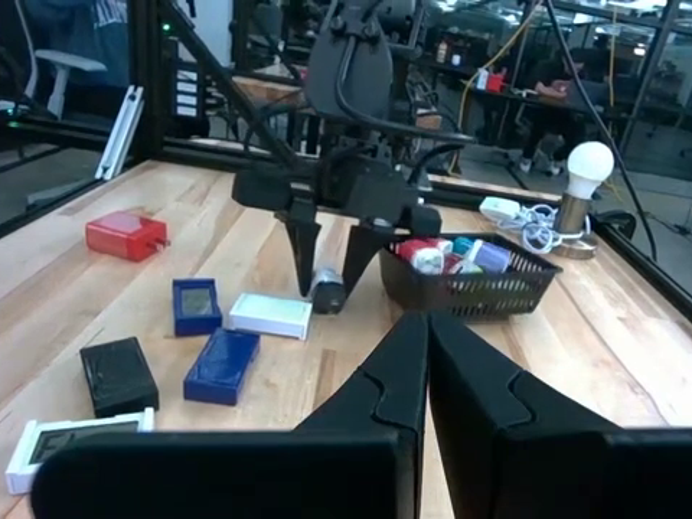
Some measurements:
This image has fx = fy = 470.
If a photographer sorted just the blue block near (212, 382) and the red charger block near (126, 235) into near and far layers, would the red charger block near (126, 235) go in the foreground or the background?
the background
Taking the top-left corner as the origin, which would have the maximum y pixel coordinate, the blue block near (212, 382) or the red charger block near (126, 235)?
the blue block
